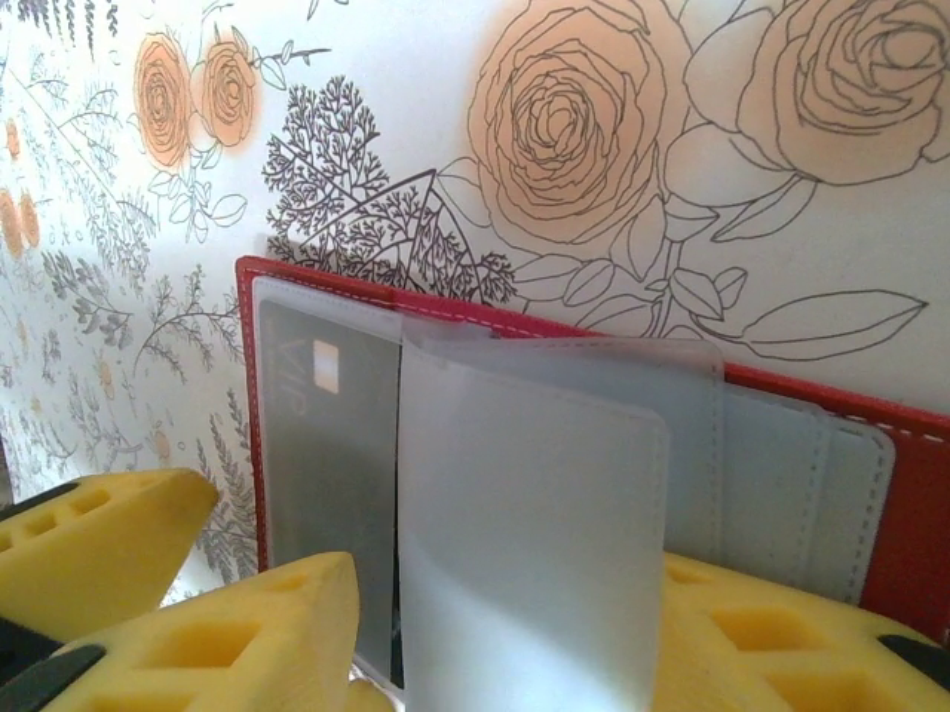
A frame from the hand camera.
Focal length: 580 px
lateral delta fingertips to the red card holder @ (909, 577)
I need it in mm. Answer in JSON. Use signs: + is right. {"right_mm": 53}
